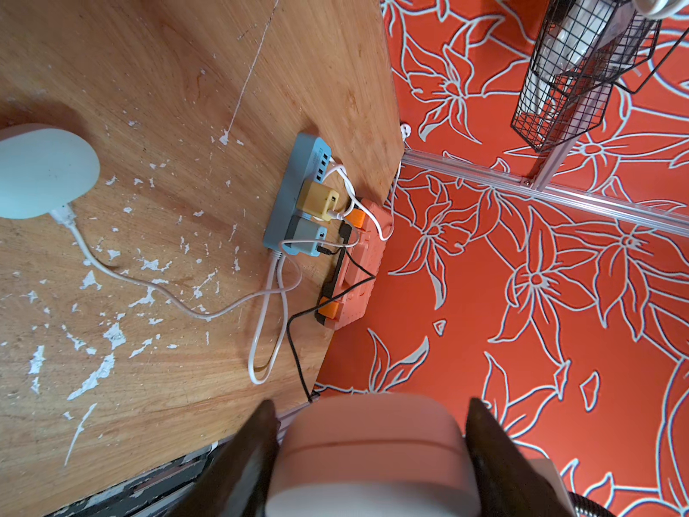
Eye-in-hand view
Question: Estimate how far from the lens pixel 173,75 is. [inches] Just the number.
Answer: 9.7

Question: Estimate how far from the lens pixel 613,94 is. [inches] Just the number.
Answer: 18.5

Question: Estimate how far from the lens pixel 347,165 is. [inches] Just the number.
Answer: 22.4

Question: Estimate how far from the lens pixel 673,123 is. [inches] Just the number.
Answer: 18.5

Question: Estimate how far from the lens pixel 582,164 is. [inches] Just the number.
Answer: 25.9

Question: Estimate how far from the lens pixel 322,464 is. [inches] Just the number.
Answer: 2.8

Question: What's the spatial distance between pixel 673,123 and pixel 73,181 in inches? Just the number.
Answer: 33.0

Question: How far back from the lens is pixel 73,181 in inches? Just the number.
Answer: 7.7

